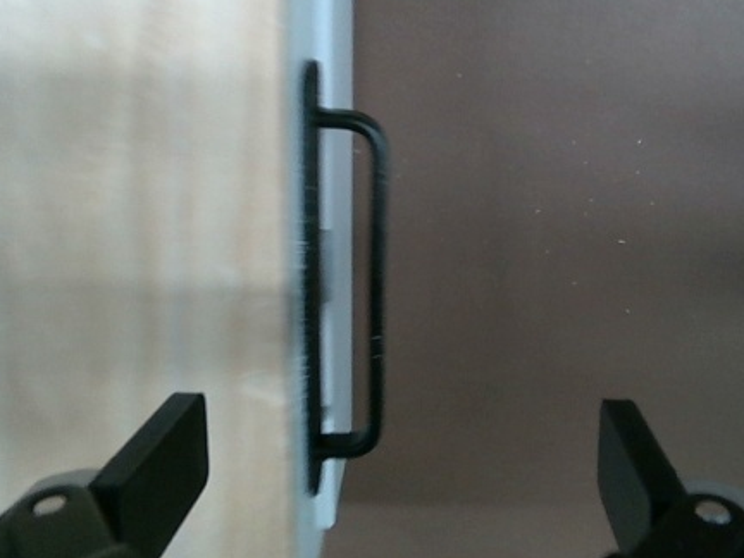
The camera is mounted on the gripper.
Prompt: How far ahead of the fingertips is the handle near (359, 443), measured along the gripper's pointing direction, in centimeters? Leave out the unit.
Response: 13.6

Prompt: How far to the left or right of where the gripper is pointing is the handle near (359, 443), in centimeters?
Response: left 3.0

